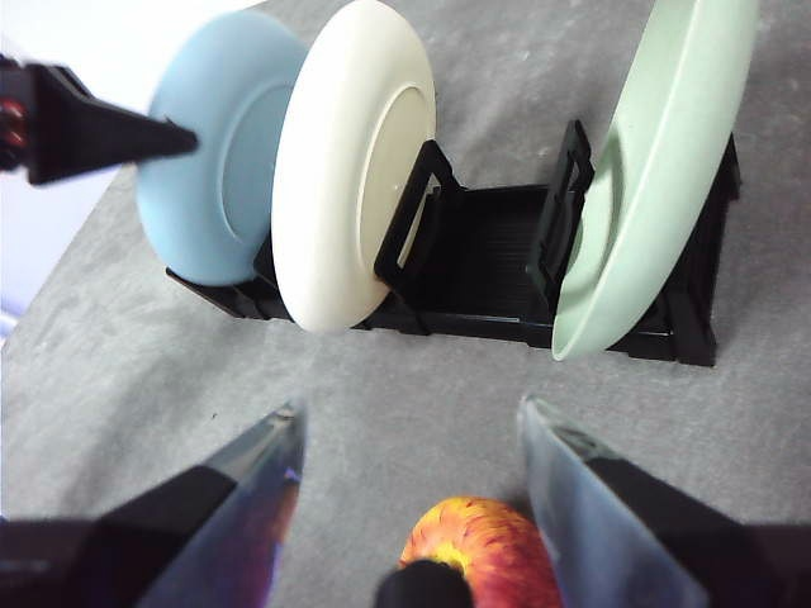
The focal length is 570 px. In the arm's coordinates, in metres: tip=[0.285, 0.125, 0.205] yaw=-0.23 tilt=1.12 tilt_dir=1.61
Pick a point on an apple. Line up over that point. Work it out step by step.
Apple: pixel (488, 546)
Going straight down, the gripper lands at: (606, 592)
Error right in the image ≈ -0.034 m
Error up in the image ≈ 0.008 m
Image right, in the arm's axes = (cos(yaw), sin(yaw)) = (cos(-0.23), sin(-0.23)) = (0.974, -0.228)
Image up, in the arm's axes = (-sin(yaw), cos(yaw)) = (0.228, 0.974)
Move = error right · image right + error up · image up = -0.034 · (0.974, -0.228) + 0.008 · (0.228, 0.974) = (-0.031, 0.016) m
Goal = tip + move = (0.285, 0.125) + (-0.031, 0.016) = (0.254, 0.141) m
Length of the move = √((-0.031)² + 0.016²) = 0.035 m
Lined up before the move (within 0.02 m)? 0.035 ≥ 0.02, so no
